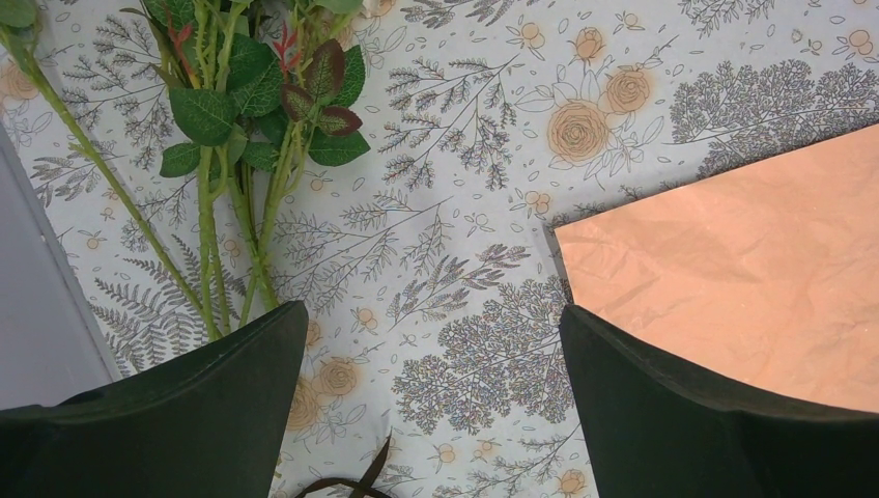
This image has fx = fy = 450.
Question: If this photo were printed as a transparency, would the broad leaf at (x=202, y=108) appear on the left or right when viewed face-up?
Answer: left

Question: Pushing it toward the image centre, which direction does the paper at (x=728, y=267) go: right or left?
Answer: left

